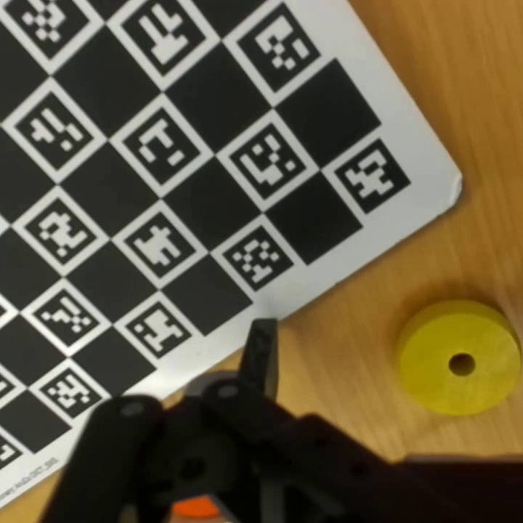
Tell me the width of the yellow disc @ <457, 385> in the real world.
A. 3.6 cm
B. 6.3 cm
A. 3.6 cm
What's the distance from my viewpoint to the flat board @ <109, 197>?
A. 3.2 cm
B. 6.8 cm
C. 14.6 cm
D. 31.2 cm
C. 14.6 cm
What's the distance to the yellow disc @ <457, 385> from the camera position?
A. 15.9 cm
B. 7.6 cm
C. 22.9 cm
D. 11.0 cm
A. 15.9 cm
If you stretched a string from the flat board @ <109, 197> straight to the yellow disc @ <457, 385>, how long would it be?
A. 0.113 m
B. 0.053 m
A. 0.113 m
